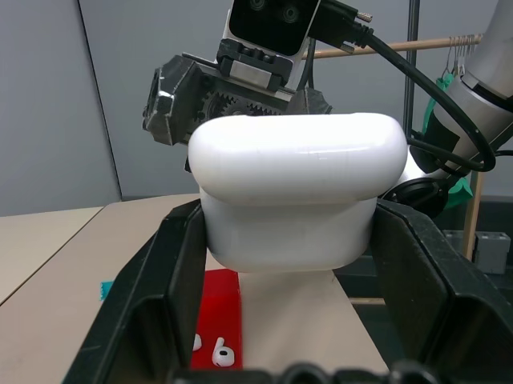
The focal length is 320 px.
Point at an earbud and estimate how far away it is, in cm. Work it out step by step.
Location: (223, 356)
Endpoints: (213, 352), (233, 352)
Apparent size = 233 - 213 = 20 px
Actual size: about 1.6 cm
Distance = focal length * actual size / apparent size = 320 * 1.6 / 20 = 25.6 cm
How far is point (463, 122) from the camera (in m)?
0.223
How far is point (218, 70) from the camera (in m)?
0.152
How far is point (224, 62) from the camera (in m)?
0.147
